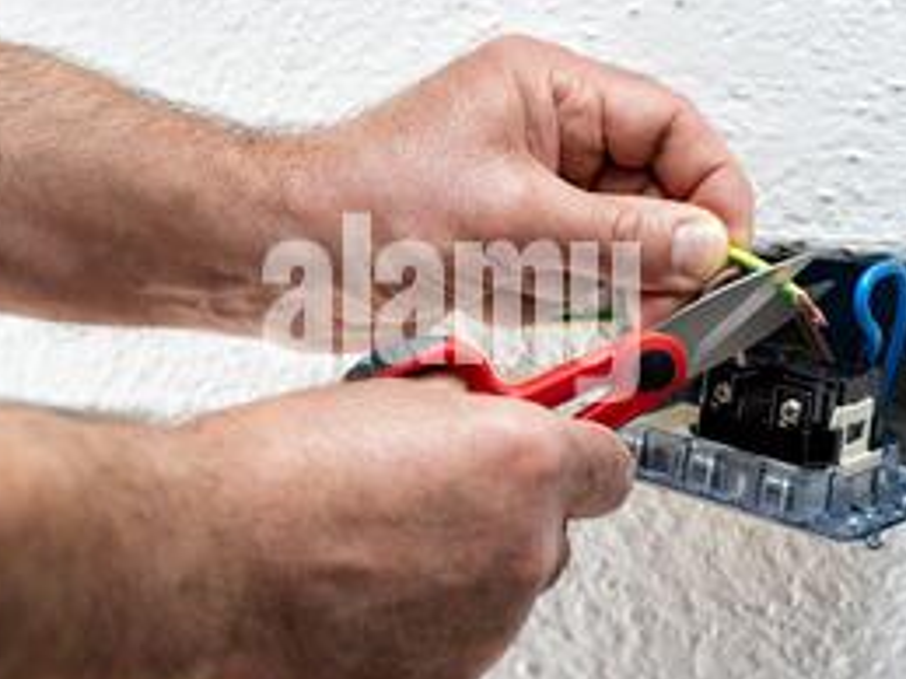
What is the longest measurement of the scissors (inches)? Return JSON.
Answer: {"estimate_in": 5.6}
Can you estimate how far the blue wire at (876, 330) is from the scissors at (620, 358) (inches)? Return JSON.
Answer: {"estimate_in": 3.3}
